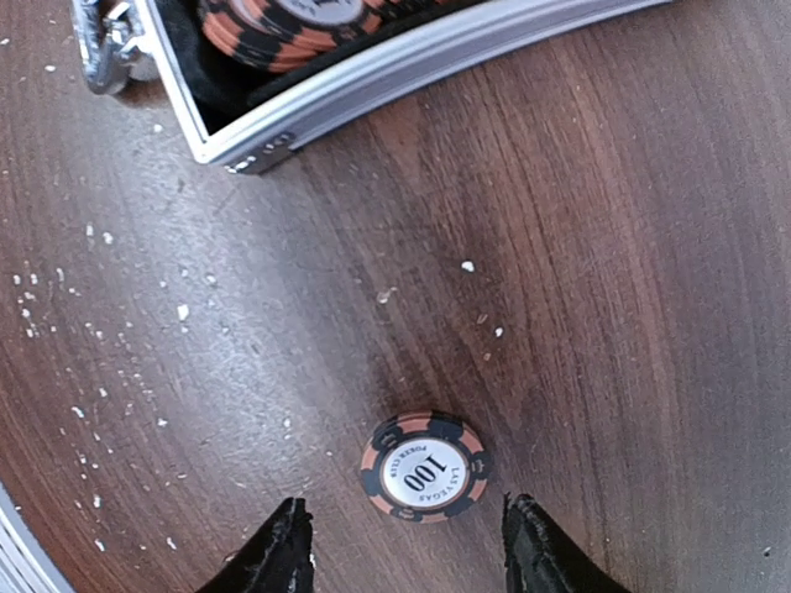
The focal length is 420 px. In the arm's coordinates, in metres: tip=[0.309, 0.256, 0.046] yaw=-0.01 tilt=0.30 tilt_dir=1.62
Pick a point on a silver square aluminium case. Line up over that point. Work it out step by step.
Silver square aluminium case: pixel (492, 27)
Spot straight below the gripper: (409, 460)
Gap right in the image ≈ 0.022 m
Gap up in the image ≈ 0.114 m
Image right, in the arm's axes = (cos(yaw), sin(yaw)) = (cos(-0.01), sin(-0.01)) = (1.000, -0.010)
Image up, in the arm's axes = (-sin(yaw), cos(yaw)) = (0.010, 1.000)
Move = gap right * image right + gap up * image up = 0.022 * (1.000, -0.010) + 0.114 * (0.010, 1.000) = (0.023, 0.114) m
Goal = tip + move = (0.309, 0.256) + (0.023, 0.114) = (0.332, 0.370) m
Distance to move = sqrt(0.023^2 + 0.114^2) = 0.116 m
Lined up to begin with (within 0.02 m)? 0.116 >= 0.02, so no
